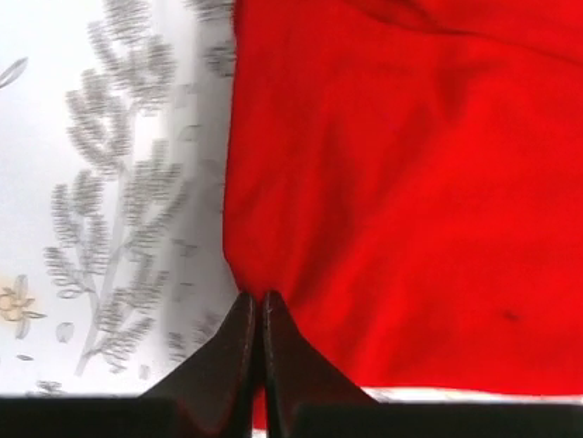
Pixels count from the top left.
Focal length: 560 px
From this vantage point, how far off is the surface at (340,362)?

17.5cm.

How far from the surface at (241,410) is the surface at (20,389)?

12.2cm.

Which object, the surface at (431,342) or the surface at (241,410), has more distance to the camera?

The surface at (431,342).

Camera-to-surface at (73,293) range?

15.9cm.

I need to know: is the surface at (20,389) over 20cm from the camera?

No.

